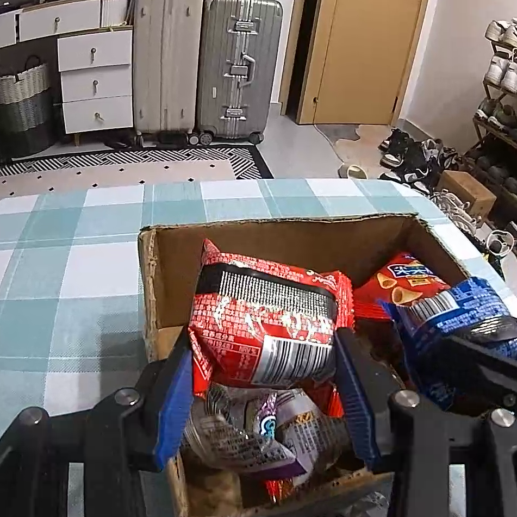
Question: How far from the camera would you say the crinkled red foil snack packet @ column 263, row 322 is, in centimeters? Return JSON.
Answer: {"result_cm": 10.8}

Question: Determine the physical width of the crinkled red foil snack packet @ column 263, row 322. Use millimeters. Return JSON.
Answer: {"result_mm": 48}

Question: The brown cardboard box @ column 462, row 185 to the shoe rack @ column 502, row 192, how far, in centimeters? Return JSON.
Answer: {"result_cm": 24.7}

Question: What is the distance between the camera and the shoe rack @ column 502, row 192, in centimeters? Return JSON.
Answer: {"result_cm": 130.5}

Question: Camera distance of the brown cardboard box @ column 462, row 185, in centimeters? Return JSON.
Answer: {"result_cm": 130.5}

